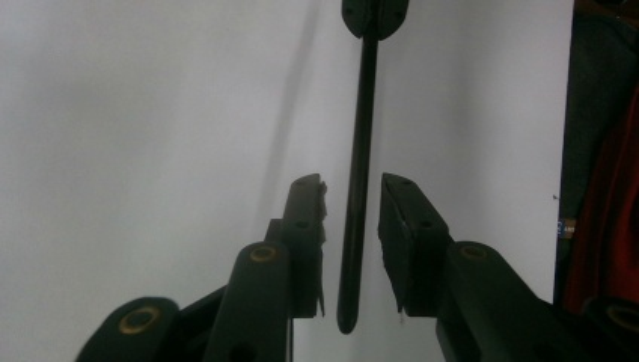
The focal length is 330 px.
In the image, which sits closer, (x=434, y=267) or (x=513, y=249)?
(x=434, y=267)

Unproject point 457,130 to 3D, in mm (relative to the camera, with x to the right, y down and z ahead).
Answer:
(68, -25, 163)

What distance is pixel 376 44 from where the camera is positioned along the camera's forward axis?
12.0 cm

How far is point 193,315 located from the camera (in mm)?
63

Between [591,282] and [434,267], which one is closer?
[434,267]

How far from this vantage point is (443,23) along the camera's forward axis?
176 millimetres

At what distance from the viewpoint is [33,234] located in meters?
0.139

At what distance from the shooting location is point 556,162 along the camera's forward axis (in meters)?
0.163

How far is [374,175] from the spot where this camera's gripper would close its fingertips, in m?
0.046

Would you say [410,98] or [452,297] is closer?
[452,297]

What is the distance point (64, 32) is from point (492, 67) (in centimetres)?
21.7

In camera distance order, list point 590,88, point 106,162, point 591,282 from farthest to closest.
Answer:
point 590,88 → point 591,282 → point 106,162

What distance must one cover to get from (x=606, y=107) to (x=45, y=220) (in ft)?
1.152

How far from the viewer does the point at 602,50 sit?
0.247 meters

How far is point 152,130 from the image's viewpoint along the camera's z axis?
153mm

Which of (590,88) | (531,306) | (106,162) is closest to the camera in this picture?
(531,306)

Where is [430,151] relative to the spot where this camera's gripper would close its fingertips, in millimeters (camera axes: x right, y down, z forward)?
(44, -22, 46)

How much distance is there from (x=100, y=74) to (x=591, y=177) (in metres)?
0.306

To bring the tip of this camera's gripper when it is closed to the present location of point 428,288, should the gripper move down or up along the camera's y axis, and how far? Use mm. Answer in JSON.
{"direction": "down", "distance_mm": 18}

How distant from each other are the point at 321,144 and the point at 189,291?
8.8cm

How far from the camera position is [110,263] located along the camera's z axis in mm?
139

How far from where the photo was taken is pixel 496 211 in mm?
156

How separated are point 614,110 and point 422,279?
26.1 cm

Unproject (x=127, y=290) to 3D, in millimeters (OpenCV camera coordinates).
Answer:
(-82, 46, 137)

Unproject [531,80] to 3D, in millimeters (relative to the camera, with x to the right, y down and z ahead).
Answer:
(112, -53, 172)

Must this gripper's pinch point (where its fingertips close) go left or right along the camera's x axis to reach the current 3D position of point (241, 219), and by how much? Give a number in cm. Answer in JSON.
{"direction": "left", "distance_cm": 4.5}

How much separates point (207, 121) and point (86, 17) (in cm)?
8.3
